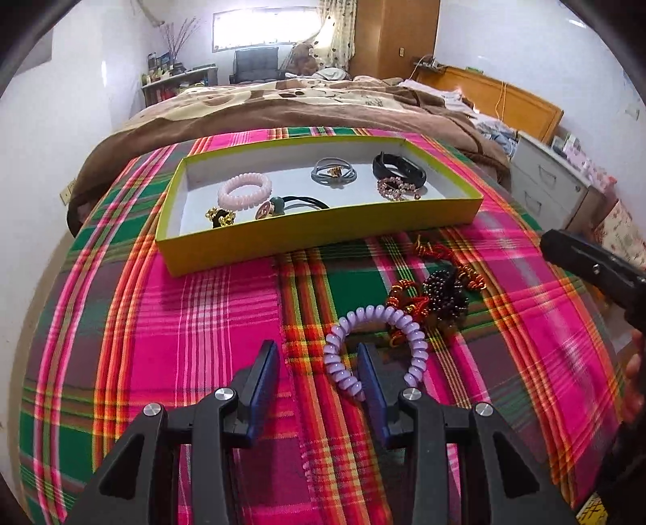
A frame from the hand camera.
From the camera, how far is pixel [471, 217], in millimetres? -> 209 mm, roughly.
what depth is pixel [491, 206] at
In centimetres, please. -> The camera is 25.0 cm from pixel [491, 206].
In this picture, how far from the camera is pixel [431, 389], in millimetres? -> Looks like 116 mm.
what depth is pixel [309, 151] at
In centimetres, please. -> The depth is 25.8 cm.
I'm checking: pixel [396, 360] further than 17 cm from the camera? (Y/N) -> N
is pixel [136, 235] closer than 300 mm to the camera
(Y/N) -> Y
